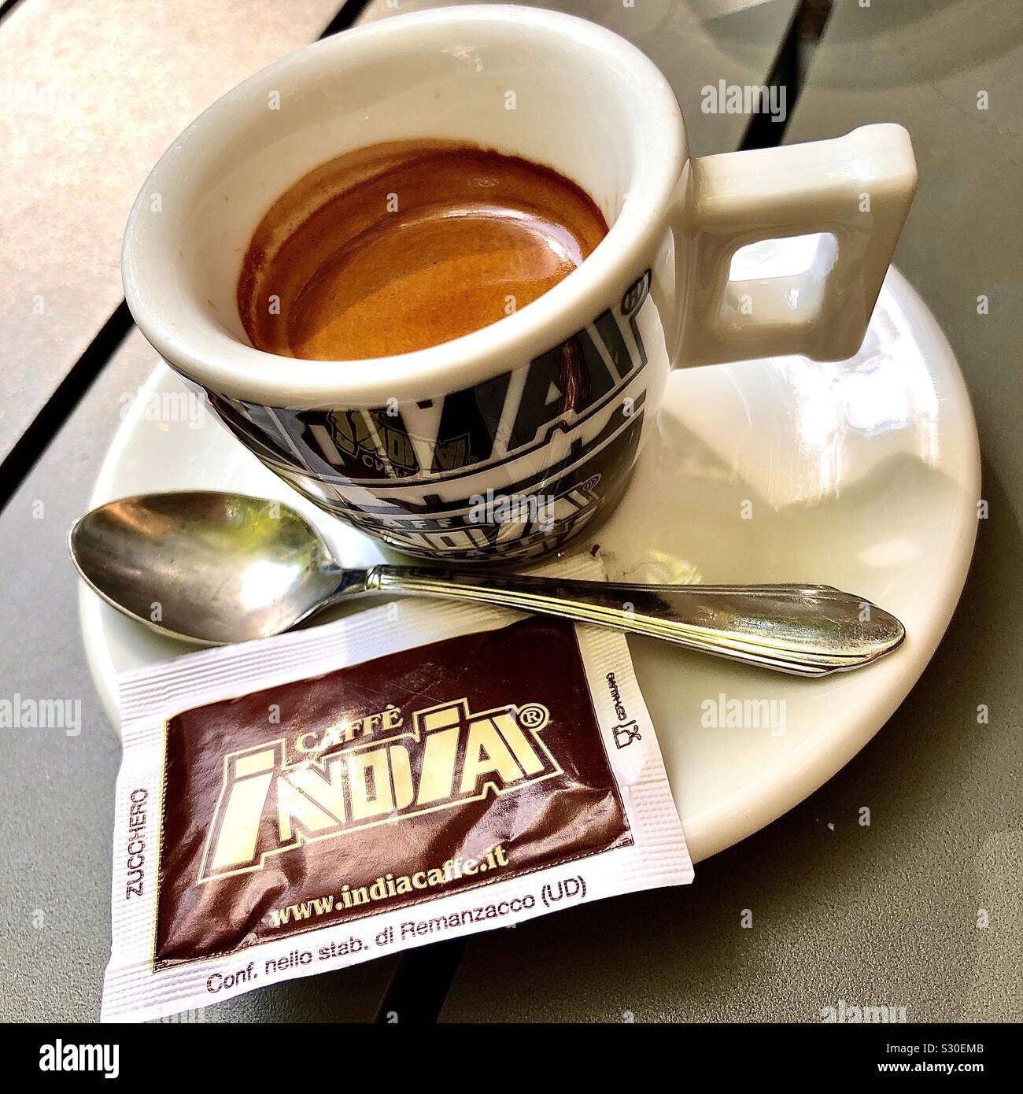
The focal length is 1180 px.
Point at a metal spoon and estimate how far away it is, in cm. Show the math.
Location: (297, 577)
Edges: (68, 544), (902, 636)
Size in pixels = sqrt((902 - 68)^2 + (636 - 544)^2) = 839 px
Real size ≈ 11.1 cm
Depth = focal length * real size / size in pixels = 1180 * 11.1 / 839 = 15.6 cm
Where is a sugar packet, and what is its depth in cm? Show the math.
Location: (373, 798)
Edges: (115, 867), (649, 723)
Size in pixels = sqrt((649 - 115)^2 + (867 - 723)^2) = 553 px
Real size ≈ 6.5 cm
Depth = focal length * real size / size in pixels = 1180 * 6.5 / 553 = 13.9 cm
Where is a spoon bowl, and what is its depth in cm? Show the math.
Location: (204, 563)
Edges: (68, 544), (337, 581)
Size in pixels = sqrt((337 - 68)^2 + (581 - 544)^2) = 272 px
Real size ≈ 3.7 cm
Depth = focal length * real size / size in pixels = 1180 * 3.7 / 272 = 16.1 cm
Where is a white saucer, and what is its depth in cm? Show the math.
Location: (685, 519)
Edges: (81, 599), (974, 533)
Size in pixels = sqrt((974 - 81)^2 + (599 - 533)^2) = 895 px
Real size ≈ 11.7 cm
Depth = focal length * real size / size in pixels = 1180 * 11.7 / 895 = 15.4 cm
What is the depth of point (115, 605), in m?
0.154
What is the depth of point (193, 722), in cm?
14.5
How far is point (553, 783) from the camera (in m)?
0.136
